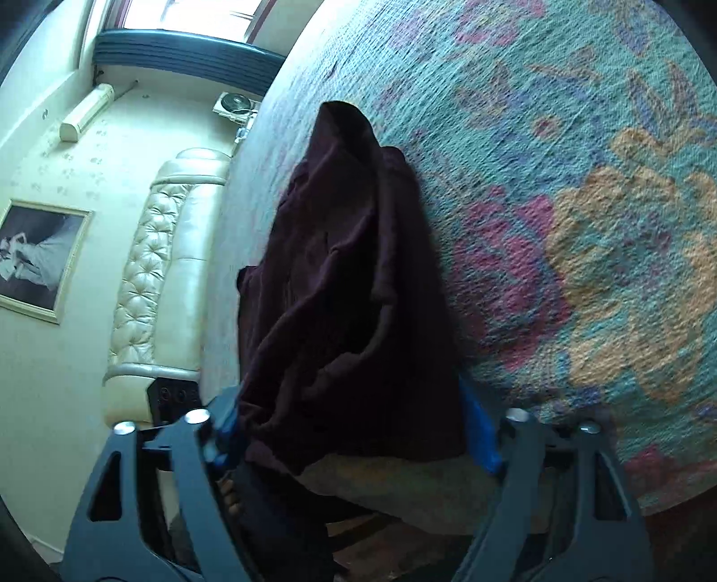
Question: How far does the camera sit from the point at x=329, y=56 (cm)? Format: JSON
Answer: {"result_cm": 34.2}

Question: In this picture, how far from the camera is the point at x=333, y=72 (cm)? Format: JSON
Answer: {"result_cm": 30.0}

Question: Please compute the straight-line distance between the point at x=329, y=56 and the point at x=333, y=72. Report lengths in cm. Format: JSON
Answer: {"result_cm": 10.0}

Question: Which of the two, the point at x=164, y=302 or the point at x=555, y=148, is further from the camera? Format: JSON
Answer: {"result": "point at x=164, y=302"}

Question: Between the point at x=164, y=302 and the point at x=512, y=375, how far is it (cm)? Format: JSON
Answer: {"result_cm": 143.4}

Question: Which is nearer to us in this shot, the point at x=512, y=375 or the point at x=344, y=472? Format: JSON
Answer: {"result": "point at x=512, y=375"}

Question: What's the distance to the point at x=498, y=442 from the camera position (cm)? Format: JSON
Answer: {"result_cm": 6.6}

